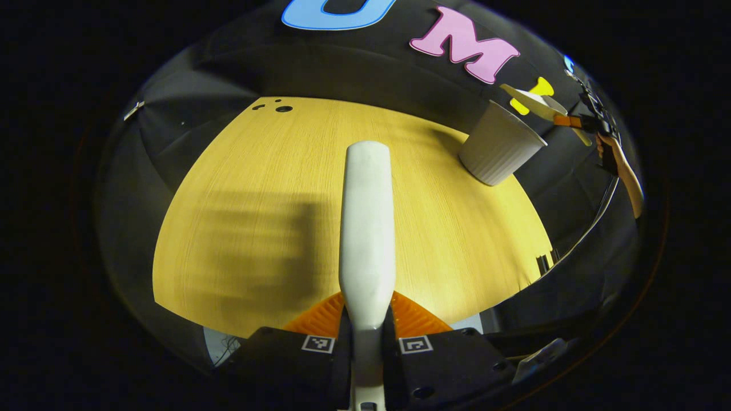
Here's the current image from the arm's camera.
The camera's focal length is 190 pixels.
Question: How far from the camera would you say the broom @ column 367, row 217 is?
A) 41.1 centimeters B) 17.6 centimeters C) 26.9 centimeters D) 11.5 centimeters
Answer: D

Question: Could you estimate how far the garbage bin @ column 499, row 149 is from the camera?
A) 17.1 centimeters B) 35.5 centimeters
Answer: B

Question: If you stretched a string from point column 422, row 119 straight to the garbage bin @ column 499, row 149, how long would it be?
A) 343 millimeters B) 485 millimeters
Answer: A

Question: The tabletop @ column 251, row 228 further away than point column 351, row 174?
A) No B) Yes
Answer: B

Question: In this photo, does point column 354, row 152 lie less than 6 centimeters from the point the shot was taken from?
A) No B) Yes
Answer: A

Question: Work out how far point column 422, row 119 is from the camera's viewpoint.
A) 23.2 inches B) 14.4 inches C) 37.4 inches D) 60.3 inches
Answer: A

